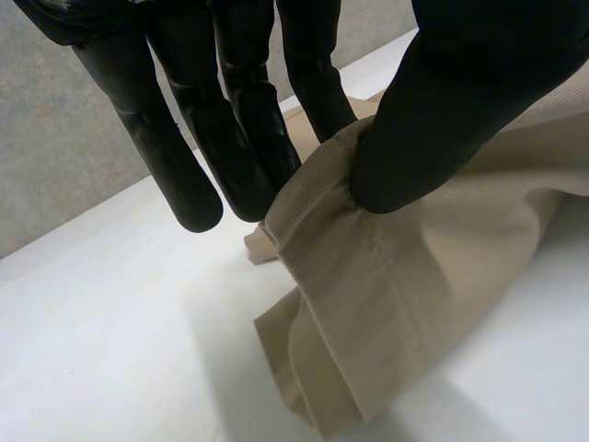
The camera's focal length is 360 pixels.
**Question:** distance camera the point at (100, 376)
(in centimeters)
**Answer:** Approximately 25.8 cm.

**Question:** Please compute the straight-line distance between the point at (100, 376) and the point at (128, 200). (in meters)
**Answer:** Best guess: 0.382 m.

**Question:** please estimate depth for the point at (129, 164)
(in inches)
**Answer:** 25.4 in or so.

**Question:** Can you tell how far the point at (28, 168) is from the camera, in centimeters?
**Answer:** 58.1 cm or so.

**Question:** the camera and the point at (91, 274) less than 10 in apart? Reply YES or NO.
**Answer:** NO

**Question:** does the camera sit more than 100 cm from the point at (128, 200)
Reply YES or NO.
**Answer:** NO

